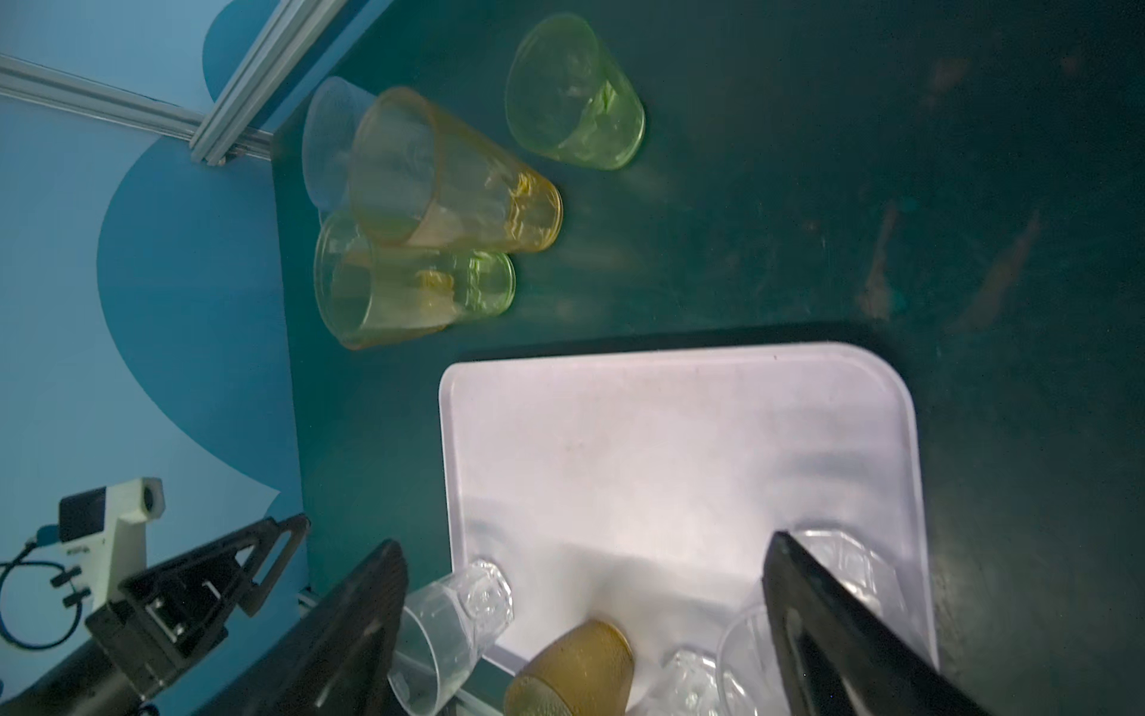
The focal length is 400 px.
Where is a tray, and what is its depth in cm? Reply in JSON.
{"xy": [630, 468], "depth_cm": 30.3}
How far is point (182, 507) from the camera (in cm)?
57.1
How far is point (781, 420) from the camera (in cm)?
24.2
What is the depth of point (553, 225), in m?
0.331
